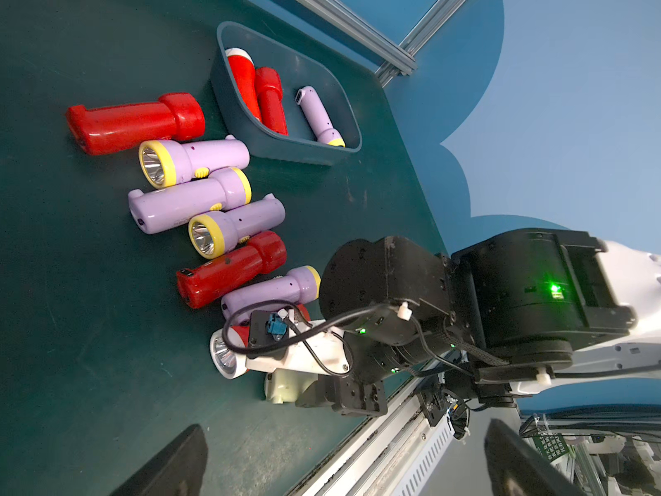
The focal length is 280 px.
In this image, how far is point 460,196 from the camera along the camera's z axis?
0.780 metres

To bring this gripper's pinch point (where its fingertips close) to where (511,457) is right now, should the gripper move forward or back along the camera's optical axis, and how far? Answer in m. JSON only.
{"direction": "back", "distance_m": 0.022}

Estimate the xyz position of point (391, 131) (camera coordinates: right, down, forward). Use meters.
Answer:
(0.162, -0.287, 0.739)

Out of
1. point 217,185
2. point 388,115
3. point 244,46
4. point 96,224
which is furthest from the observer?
point 388,115

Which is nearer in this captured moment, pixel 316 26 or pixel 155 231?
pixel 155 231

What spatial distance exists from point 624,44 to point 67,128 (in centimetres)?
92.3

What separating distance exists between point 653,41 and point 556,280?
715mm

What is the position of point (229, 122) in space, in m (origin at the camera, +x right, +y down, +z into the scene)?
(-0.137, -0.160, 0.394)

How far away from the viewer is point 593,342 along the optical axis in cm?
15.9

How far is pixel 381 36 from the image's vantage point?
73.1 cm

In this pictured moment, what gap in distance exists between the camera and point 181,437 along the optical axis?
0.083 metres

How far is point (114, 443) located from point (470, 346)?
0.923ft

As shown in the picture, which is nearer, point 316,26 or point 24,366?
point 24,366

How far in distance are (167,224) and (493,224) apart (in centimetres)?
75.2

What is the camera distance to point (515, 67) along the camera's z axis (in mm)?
668

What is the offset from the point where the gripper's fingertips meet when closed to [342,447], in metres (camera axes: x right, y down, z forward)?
(0.011, 0.190, 0.258)

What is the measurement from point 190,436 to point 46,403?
0.217 m

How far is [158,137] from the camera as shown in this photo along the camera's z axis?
315mm

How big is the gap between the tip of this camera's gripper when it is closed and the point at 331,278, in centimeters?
11.0

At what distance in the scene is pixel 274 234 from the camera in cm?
34.3

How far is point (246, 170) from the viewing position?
1.288ft

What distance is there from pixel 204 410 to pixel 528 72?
0.889 metres

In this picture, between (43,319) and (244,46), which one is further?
(244,46)

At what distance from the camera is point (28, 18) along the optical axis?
290mm

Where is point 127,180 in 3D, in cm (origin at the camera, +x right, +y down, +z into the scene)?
(-20.6, -6.4, 29.8)

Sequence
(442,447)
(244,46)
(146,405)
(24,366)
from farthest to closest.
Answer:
(442,447) > (244,46) > (146,405) > (24,366)

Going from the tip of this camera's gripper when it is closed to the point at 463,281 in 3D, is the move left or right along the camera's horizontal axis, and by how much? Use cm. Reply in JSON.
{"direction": "right", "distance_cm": 9.0}
